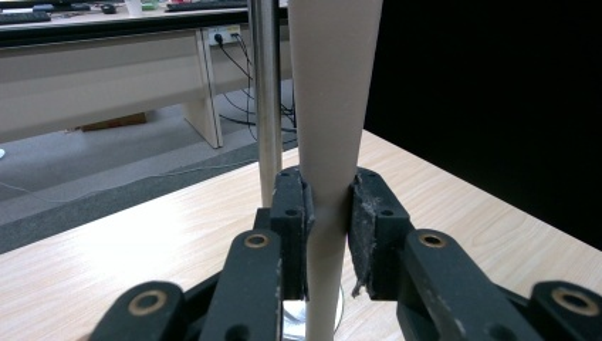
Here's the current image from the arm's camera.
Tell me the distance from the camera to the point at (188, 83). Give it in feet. 5.4 ft
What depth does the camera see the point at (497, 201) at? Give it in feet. 1.6 ft
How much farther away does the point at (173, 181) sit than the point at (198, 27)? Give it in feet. 1.8 ft
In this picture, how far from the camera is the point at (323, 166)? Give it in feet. 0.3 ft
